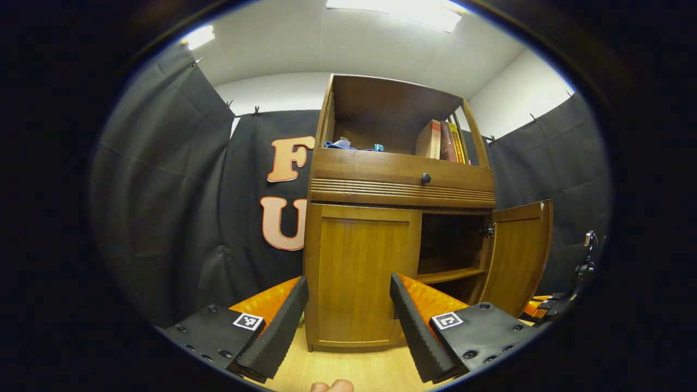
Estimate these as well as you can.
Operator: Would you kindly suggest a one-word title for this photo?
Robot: Cabinet
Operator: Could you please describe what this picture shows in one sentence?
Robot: A wide-angle view past two dark and orange gripper fingers shows a brown wooden cabinet with one door open, books on its top shelf, and large letters on a black backdrop to the left.
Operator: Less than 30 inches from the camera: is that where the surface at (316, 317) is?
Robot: Yes.
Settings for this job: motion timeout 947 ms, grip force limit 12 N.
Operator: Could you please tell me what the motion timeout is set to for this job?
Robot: 947 ms
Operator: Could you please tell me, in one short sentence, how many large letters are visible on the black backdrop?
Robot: There are two large letters visible.
